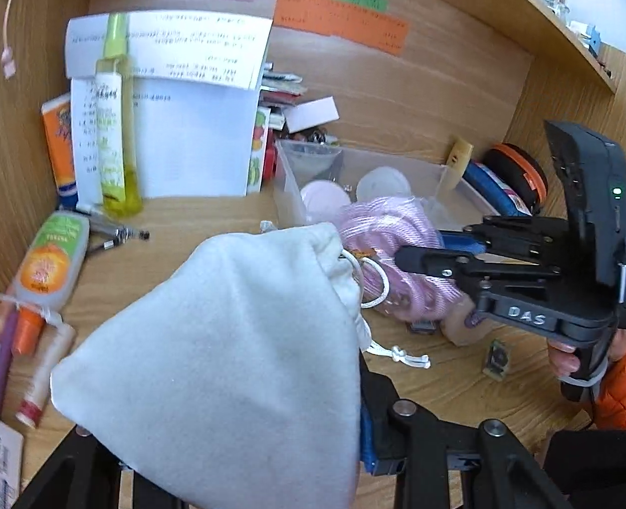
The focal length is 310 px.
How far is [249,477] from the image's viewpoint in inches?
2.27

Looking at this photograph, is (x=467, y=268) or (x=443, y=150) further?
(x=443, y=150)

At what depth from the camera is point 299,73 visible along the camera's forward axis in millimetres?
401

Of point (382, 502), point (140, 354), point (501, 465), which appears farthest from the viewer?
point (382, 502)

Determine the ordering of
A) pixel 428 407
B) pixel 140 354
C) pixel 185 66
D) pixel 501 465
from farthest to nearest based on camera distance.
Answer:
pixel 185 66 > pixel 428 407 > pixel 140 354 > pixel 501 465

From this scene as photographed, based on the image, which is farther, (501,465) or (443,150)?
(443,150)

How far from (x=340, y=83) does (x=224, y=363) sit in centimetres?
46.3

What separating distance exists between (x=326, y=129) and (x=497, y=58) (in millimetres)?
393

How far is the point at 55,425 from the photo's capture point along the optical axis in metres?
0.121

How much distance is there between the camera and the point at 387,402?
8.0cm

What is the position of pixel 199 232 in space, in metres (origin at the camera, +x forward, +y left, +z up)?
(0.299, 0.115, 0.023)

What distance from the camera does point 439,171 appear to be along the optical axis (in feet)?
1.356

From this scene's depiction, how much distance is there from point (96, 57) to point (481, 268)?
36.9cm

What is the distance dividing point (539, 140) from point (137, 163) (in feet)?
2.282

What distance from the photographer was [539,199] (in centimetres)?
45.7

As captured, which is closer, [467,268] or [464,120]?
[467,268]

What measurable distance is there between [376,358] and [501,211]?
39.4 centimetres

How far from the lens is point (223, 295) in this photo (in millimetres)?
87

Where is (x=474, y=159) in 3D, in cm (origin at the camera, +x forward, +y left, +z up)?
(58.7, -35.4, 21.1)

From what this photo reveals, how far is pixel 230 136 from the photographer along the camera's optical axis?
0.317m

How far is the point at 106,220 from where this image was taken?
10.66 inches

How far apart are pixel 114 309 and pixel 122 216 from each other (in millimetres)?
130

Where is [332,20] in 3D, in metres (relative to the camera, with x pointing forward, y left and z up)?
(0.354, -0.035, 0.341)
